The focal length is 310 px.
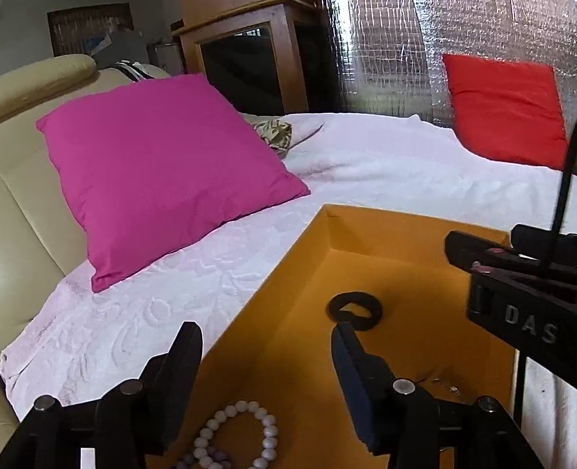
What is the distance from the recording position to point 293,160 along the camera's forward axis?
25.25 inches

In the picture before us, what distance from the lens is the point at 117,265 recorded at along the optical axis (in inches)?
14.99

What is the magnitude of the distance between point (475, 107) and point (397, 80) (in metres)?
0.305

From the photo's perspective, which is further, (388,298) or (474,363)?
(388,298)

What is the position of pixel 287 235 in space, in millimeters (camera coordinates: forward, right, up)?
(428, -2, -1)

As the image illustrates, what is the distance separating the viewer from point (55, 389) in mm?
236

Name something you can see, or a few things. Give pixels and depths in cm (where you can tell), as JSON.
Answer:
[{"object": "panel", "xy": [453, 40], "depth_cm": 73.7}, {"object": "white bracelet", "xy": [245, 441]}, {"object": "box", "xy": [369, 228], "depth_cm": 31.6}, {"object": "blanket", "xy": [146, 322], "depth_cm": 31.0}, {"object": "black ring", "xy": [355, 307]}]

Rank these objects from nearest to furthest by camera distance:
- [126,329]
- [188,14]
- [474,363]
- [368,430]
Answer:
[368,430]
[474,363]
[126,329]
[188,14]

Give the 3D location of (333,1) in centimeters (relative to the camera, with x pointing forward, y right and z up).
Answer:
(81.7, 17.5, 80.9)

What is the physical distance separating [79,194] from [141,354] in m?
0.265

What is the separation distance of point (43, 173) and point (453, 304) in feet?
2.097

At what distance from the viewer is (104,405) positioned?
5.8cm

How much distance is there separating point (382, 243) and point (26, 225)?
0.532 metres

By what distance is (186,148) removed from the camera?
451 millimetres

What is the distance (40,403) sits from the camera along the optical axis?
52mm

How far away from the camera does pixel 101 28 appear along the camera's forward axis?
3.233 metres

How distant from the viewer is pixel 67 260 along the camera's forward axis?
0.400 m

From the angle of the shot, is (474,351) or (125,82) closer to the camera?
(474,351)
